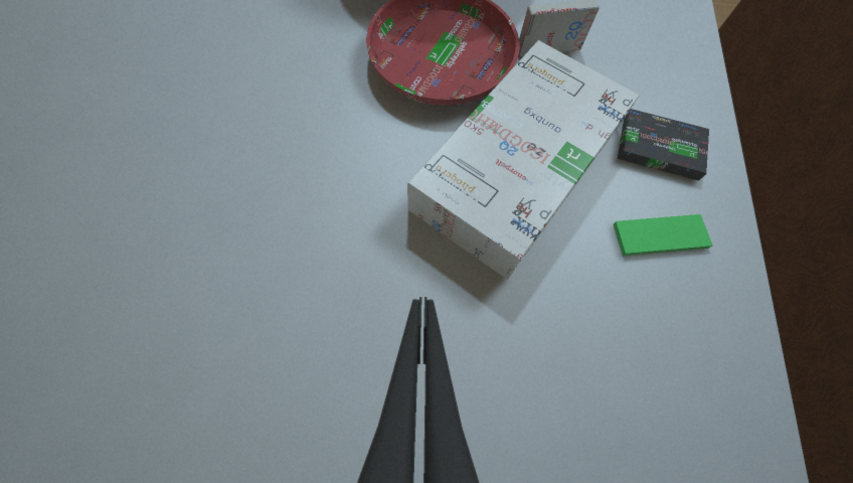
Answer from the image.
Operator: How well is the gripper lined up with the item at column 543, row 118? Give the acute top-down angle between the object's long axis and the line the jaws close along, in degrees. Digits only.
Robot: 54
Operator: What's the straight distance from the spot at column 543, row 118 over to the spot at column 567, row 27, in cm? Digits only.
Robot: 12.4
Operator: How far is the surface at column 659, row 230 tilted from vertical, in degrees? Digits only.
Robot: 90
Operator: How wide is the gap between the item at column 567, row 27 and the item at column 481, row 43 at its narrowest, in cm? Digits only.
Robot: 0.5
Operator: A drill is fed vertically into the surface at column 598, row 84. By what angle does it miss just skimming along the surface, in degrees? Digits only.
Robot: 90
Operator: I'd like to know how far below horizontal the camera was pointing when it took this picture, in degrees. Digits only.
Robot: 67
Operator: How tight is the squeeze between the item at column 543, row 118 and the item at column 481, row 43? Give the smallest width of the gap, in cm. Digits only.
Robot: 0.7
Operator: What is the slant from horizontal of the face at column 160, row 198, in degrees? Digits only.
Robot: 0
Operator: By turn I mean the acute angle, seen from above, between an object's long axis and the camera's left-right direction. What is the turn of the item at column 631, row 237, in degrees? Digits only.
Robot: 6
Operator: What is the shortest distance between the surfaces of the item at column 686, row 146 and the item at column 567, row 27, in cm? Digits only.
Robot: 8.6
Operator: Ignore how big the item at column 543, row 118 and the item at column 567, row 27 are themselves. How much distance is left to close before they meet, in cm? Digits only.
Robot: 2.5
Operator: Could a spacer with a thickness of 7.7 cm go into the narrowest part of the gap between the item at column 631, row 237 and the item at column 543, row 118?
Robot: No
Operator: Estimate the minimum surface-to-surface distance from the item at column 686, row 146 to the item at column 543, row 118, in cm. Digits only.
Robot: 0.4
